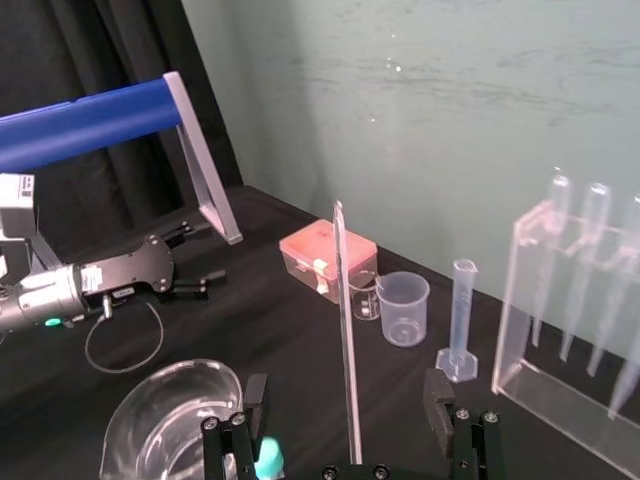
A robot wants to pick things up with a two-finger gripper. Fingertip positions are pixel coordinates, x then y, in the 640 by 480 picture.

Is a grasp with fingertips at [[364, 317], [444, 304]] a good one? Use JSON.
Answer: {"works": true}

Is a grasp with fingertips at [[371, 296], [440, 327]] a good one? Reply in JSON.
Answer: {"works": false, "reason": "blocked"}

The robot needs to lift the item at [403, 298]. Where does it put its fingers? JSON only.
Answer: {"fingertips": [[369, 308], [437, 309]]}

